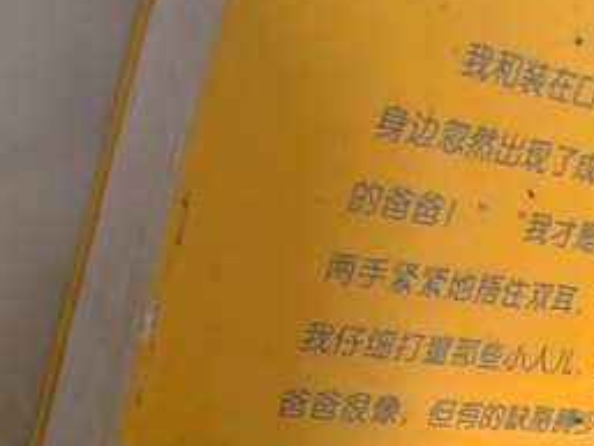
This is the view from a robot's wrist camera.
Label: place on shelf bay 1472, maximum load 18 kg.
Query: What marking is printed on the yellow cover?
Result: Lines of dark Chinese characters
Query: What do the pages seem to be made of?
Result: They seem to be made of paper.
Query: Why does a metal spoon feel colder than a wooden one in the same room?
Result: Metal conducts heat away from your hand faster than wood does.
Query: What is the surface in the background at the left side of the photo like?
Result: It is a plain, blurry grey surface.
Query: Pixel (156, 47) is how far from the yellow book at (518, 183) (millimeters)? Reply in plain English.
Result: The segment joining the yellow book at (518, 183) and pixel (156, 47) has a length of 41 mm.
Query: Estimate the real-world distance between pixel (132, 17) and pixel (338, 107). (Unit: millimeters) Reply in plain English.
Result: A straight line from pixel (132, 17) to pixel (338, 107) would be 21 mm long.
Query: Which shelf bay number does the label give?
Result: Bay 1472
